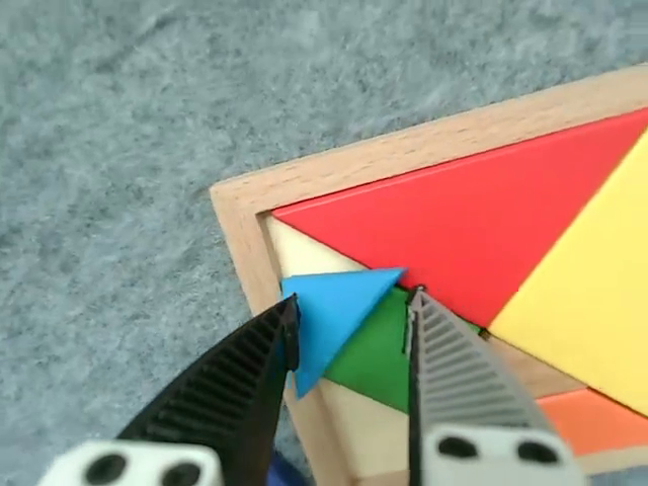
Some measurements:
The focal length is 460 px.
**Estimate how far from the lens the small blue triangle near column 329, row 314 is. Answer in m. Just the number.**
0.122

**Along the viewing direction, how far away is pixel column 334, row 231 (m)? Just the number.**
0.120

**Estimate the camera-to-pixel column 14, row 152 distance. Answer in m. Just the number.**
0.123

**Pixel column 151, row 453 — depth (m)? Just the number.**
0.074

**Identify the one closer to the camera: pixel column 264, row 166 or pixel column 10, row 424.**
pixel column 264, row 166

